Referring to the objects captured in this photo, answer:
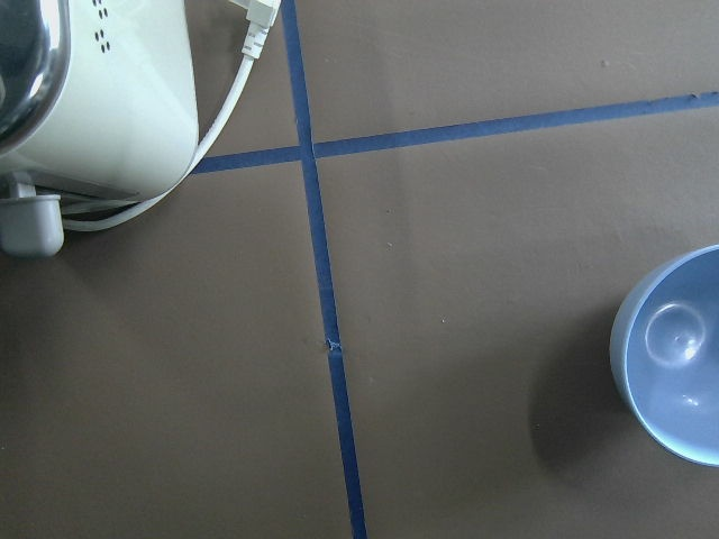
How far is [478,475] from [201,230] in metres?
0.253

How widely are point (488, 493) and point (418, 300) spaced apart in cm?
14.3

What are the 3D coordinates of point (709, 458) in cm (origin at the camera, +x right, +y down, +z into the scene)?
(21.0, 11.2, 31.2)

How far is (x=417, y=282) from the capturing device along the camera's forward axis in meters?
0.356

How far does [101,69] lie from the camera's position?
0.201 m

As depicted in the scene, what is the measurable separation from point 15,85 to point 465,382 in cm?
29.8

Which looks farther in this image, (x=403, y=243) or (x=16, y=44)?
(x=403, y=243)

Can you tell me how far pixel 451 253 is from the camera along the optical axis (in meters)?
0.355

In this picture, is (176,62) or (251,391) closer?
(176,62)

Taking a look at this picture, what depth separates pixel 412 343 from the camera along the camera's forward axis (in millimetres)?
358

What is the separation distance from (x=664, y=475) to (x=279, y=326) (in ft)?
0.947

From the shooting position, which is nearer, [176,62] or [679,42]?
[176,62]

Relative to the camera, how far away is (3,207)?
214 millimetres

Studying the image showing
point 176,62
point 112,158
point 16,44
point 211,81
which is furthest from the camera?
point 211,81

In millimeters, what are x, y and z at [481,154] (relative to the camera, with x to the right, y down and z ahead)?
(82, -80, 353)

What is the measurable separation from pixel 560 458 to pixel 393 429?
11.8 centimetres

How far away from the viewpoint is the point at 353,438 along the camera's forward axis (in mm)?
359

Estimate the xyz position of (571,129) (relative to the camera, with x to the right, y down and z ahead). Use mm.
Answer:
(142, -97, 353)

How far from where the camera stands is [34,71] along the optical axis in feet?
0.557

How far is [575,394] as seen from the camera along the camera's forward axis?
361 mm

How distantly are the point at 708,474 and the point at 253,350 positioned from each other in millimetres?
330

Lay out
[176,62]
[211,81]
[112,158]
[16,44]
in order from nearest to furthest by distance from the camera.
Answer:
[16,44]
[112,158]
[176,62]
[211,81]

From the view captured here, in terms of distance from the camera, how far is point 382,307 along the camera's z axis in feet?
1.169
